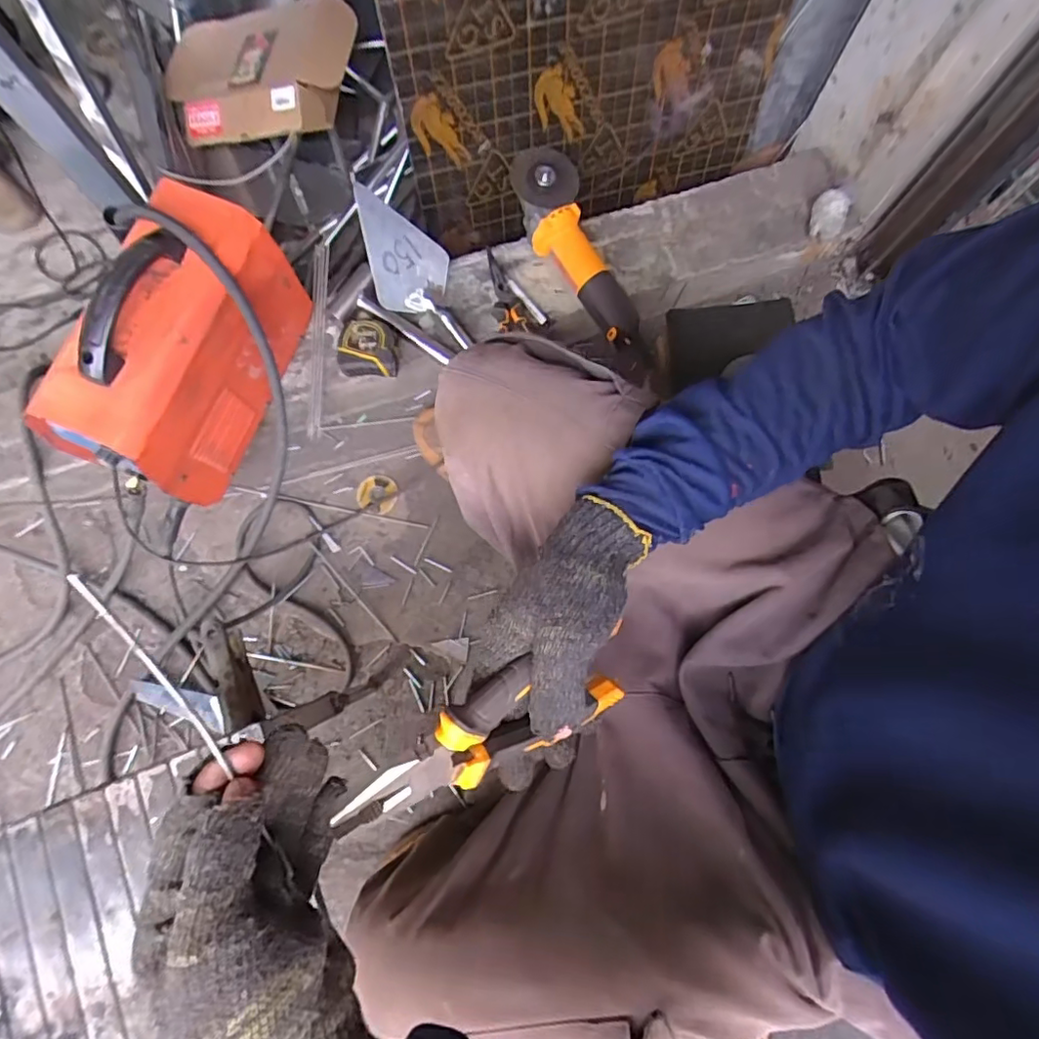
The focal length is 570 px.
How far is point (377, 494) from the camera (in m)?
0.893
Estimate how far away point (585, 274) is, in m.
0.793
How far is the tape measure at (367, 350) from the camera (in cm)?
81.0
